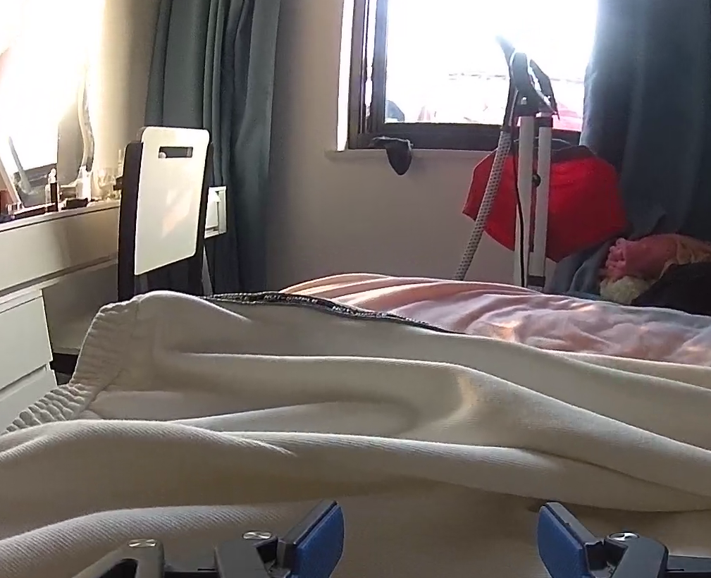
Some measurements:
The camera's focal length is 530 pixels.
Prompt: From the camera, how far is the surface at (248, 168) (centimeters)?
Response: ~182 cm

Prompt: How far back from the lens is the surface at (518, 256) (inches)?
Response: ~44 in

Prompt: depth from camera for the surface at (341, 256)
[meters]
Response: ~1.85 m

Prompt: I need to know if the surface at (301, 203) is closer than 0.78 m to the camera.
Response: No

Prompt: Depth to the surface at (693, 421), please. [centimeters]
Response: ~30 cm

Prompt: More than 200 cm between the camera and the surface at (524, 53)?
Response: No

